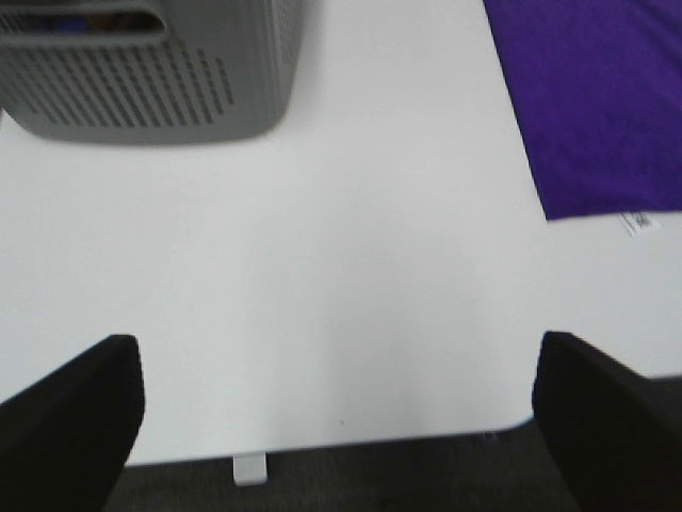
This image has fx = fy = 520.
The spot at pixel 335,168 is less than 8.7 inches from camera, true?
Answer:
No.
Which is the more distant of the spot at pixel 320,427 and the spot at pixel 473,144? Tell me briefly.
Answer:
the spot at pixel 473,144
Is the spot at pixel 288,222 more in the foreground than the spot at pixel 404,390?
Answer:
No.
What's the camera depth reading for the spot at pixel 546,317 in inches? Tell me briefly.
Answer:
14.6 inches.
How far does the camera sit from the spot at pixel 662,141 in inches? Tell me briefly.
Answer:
Around 17.4 inches.
